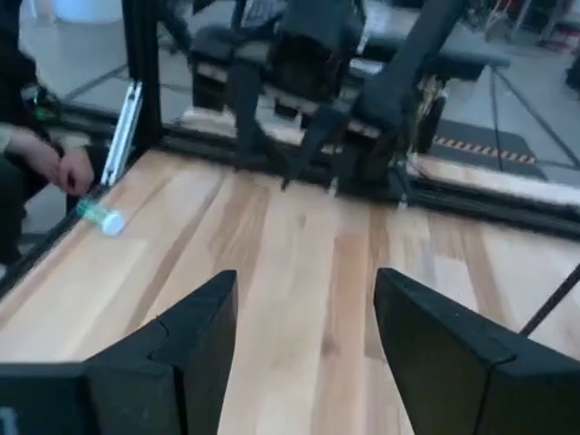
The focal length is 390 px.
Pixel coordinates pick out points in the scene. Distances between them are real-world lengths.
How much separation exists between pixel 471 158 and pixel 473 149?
171 millimetres

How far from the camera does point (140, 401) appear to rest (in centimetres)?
4.6

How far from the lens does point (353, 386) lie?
0.365 meters

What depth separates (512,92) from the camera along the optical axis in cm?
405.8

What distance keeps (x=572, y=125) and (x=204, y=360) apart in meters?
4.325

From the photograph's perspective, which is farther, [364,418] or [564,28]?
[564,28]

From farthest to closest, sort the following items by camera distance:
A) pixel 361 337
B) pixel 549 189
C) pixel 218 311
pixel 549 189 → pixel 361 337 → pixel 218 311

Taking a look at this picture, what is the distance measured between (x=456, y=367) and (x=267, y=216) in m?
0.484

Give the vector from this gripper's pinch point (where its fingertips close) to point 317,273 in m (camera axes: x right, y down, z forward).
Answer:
(0.027, 0.049, 0.364)

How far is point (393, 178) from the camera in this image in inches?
24.49

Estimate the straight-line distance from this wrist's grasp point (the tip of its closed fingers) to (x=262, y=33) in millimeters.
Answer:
276

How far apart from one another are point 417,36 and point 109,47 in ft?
12.429

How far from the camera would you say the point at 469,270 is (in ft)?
1.709

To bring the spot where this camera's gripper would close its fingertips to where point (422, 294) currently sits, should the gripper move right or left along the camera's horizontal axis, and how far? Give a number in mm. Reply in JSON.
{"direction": "right", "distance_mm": 24}

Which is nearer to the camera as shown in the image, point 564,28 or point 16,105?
point 16,105

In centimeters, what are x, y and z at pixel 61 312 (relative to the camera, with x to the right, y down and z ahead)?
(-22.7, 9.4, 37.4)

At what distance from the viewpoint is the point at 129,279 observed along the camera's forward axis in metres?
0.420

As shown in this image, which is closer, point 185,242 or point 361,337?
point 361,337

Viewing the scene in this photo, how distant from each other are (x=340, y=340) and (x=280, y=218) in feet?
0.664

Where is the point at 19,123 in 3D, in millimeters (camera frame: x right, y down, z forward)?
(-468, -162, 650)

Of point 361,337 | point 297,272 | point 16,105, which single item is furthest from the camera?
point 16,105

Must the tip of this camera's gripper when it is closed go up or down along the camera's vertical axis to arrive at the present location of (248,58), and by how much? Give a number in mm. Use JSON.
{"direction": "up", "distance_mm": 148}

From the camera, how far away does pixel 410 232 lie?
0.565 m

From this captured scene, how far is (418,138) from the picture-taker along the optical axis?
134.7 cm

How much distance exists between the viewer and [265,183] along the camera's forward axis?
613 mm

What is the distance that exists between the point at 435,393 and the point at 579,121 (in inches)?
176.17

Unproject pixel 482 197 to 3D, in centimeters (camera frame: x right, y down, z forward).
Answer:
(30.9, -3.2, 64.1)
